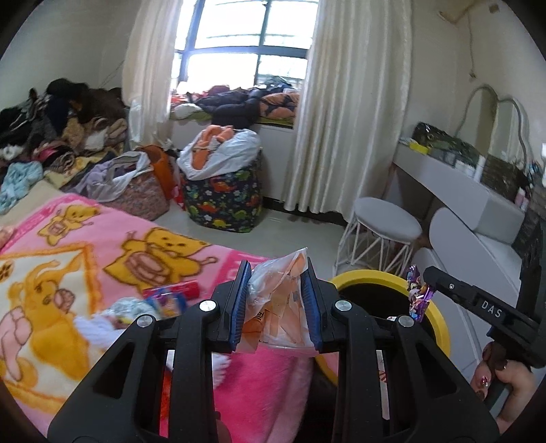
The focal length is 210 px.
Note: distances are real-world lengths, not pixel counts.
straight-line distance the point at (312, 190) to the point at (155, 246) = 113.7 cm
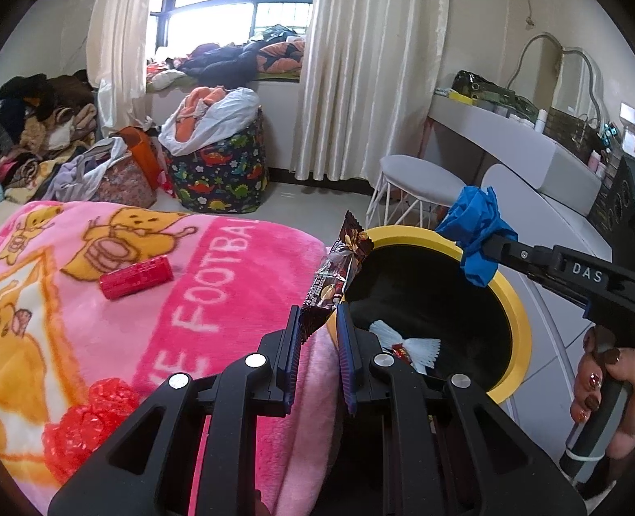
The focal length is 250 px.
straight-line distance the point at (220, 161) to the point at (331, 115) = 57.3 cm
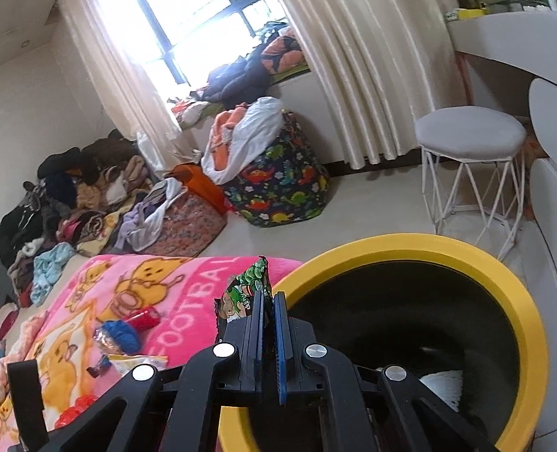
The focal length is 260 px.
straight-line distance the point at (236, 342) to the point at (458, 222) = 102.8 cm
